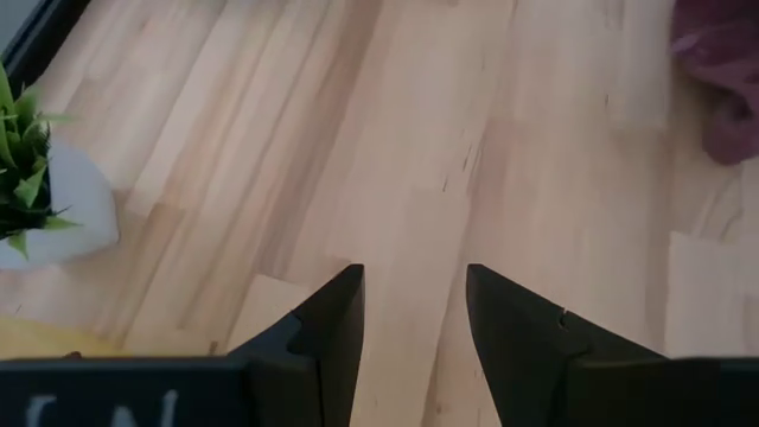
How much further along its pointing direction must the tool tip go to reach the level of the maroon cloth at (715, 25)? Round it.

24 centimeters

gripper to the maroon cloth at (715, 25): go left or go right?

right

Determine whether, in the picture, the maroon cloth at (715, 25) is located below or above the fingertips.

above

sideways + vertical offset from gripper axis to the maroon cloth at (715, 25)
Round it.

right: 25 centimeters, up: 9 centimeters

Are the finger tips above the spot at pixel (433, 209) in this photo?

no

